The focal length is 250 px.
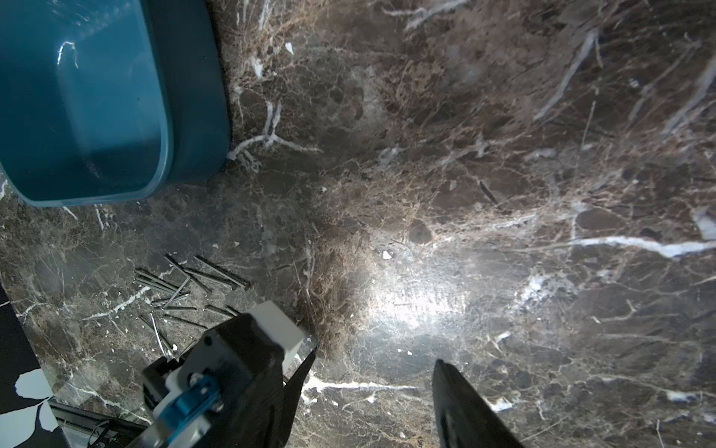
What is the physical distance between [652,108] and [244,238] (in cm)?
28.3

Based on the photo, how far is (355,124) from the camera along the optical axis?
17.7cm

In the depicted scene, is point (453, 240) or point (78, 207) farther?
point (78, 207)

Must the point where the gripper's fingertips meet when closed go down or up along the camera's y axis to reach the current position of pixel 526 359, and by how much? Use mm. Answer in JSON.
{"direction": "down", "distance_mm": 32}

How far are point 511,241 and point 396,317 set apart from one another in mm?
97

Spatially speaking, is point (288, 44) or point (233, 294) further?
point (233, 294)

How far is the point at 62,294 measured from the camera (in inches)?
15.93

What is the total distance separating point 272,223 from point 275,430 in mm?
161

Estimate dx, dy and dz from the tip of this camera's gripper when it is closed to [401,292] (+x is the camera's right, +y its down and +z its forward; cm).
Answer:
(3.5, -0.5, 9.9)

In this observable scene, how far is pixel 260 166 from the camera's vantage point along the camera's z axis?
0.213 metres

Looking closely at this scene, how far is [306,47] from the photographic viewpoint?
17.6cm

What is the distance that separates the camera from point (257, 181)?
0.714 ft

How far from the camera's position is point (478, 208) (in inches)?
6.36

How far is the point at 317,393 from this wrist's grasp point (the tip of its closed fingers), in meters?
0.191

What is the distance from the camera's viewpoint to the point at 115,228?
1.017ft

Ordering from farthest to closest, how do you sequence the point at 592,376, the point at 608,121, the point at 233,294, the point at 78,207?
the point at 78,207 > the point at 233,294 > the point at 592,376 > the point at 608,121

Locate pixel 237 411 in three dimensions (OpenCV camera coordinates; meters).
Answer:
(-0.032, 0.046, 0.068)

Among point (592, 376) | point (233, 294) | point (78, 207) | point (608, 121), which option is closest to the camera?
point (608, 121)

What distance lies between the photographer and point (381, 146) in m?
0.174

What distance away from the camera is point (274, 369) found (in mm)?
88

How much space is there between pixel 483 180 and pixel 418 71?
7.5 centimetres

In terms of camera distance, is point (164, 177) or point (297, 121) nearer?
point (164, 177)

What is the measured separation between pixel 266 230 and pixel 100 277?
0.309m

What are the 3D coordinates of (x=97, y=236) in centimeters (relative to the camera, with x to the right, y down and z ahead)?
(-33.6, 0.8, 32.7)

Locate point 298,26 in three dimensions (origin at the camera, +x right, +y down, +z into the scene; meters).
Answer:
(-0.039, -0.132, 0.174)

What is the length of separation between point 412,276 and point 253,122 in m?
0.171

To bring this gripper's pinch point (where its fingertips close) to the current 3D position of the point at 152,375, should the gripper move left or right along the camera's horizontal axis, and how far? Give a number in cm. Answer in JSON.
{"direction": "left", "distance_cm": 12.8}
